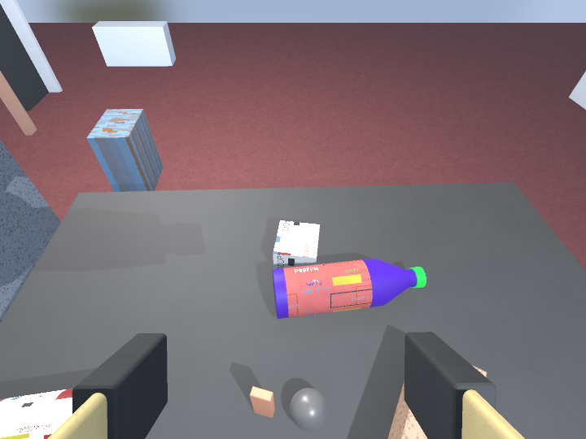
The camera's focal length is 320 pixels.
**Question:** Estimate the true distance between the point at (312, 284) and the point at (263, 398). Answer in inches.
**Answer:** 6 inches

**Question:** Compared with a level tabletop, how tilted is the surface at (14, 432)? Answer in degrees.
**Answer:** 17 degrees

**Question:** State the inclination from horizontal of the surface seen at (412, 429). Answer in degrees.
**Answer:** 0 degrees

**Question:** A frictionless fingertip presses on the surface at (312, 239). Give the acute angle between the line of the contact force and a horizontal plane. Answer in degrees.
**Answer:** 90 degrees

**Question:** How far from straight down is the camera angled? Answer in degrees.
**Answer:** 43 degrees

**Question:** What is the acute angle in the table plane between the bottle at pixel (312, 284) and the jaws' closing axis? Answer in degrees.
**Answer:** 7 degrees

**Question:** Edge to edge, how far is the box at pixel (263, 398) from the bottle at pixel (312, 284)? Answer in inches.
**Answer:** 4 inches

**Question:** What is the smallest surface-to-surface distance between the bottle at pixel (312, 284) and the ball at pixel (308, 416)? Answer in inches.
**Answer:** 4 inches

